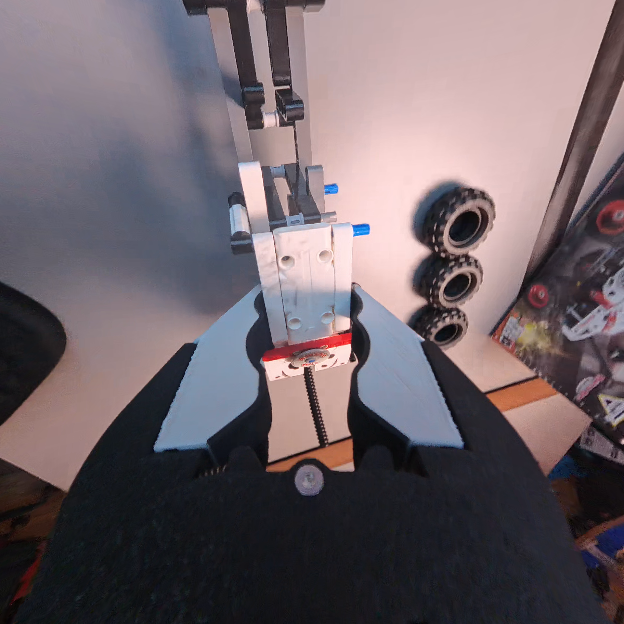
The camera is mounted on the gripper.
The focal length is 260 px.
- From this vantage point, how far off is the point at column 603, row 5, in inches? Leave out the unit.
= 6.6
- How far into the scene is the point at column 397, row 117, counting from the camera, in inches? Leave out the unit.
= 7.0
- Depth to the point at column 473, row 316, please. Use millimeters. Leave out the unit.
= 304
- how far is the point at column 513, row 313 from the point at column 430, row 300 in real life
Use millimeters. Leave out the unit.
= 133
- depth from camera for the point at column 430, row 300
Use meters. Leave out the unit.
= 0.247
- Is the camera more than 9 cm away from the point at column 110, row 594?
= no
